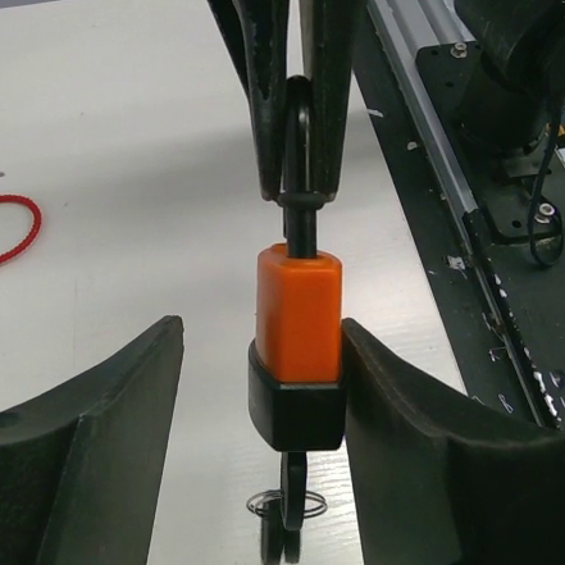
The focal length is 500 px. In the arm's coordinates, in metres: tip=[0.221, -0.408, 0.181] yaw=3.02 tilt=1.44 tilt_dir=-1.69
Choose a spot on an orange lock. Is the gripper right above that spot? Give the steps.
Orange lock: at (297, 290)
Going straight down, the gripper lands at: (255, 327)
Gap right in the image ~ 0.012 m
Gap up in the image ~ -0.013 m, ignoring height (the point only appears above the landing spot because of the viewpoint)
Image right, in the arm's axes = (cos(yaw), sin(yaw)) = (cos(3.02), sin(3.02)) = (-0.993, 0.121)
Image up, in the arm's axes = (-sin(yaw), cos(yaw)) = (-0.121, -0.993)
Move = gap right * image right + gap up * image up = 0.012 * (-0.993, 0.121) + (-0.013) * (-0.121, -0.993) = (-0.010, 0.014) m
Target = tip + move = (0.221, -0.408) + (-0.010, 0.014) = (0.211, -0.394) m
Length of the move = sqrt((-0.010)**2 + 0.014**2) = 0.017 m
Lined up (within 0.02 m)? 0.017 < 0.02, so yes
